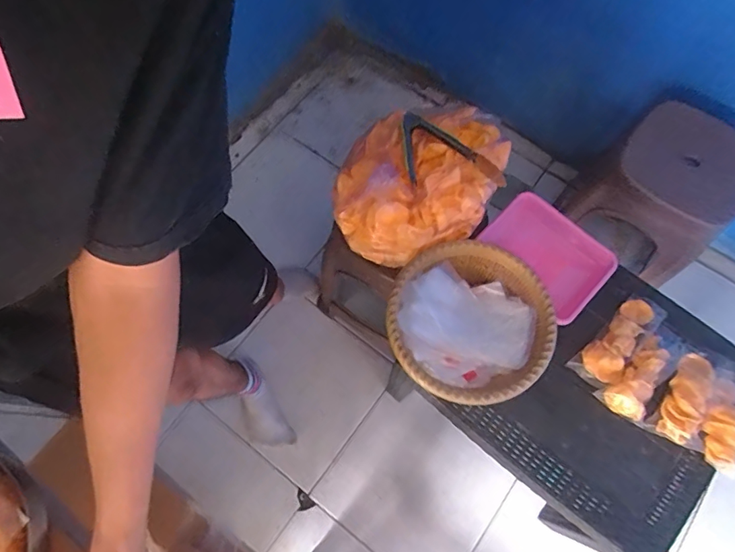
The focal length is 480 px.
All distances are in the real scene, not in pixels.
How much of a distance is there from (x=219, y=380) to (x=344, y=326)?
0.46 m

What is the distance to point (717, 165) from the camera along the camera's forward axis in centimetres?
100.6

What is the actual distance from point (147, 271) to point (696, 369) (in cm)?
91.3

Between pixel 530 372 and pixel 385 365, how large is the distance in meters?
0.62

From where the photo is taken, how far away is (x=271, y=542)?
44.75 inches

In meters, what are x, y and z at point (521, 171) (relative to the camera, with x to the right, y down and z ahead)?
(0.511, -0.348, 1.599)

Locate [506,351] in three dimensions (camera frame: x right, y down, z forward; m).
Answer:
(0.234, 0.126, 0.809)

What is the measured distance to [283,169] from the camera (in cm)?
180.5

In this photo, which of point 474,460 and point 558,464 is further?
point 474,460

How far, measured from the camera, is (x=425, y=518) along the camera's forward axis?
1.20 m

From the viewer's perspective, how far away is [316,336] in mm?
1382

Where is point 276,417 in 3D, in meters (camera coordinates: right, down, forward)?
(-0.237, 0.371, 1.261)

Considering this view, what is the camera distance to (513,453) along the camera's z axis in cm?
84.1

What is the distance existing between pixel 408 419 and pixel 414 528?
10.32 inches

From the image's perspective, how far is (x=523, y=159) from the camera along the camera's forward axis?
5.167 ft

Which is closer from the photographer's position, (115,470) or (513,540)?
(115,470)

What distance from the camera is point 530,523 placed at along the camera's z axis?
1.15 m

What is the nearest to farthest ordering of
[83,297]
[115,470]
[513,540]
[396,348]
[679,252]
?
[83,297] → [115,470] → [396,348] → [679,252] → [513,540]

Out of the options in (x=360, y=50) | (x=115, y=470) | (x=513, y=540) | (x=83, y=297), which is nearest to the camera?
(x=83, y=297)

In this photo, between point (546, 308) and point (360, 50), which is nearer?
point (546, 308)

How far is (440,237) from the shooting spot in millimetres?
836

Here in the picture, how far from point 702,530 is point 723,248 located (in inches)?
28.74

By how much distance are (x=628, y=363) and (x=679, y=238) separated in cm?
32.1
